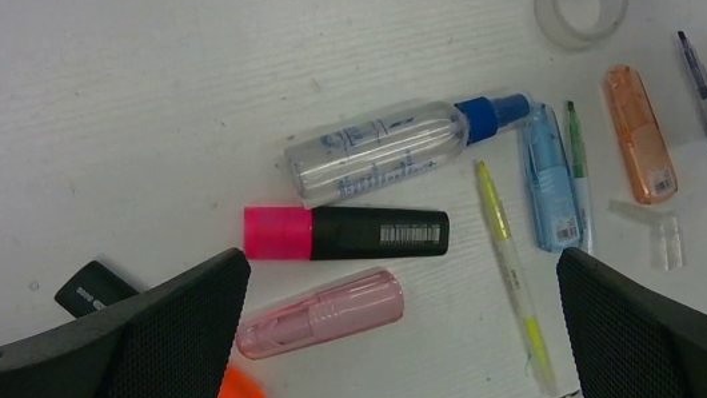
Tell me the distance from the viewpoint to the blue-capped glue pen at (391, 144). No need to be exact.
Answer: 25 cm
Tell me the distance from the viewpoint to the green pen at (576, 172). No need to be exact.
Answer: 31 cm
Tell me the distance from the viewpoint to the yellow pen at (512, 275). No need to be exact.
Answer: 29 cm
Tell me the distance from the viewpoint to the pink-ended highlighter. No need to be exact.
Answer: 26 cm
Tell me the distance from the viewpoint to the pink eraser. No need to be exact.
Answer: 26 cm
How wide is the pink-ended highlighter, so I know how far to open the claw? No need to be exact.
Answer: 3 cm
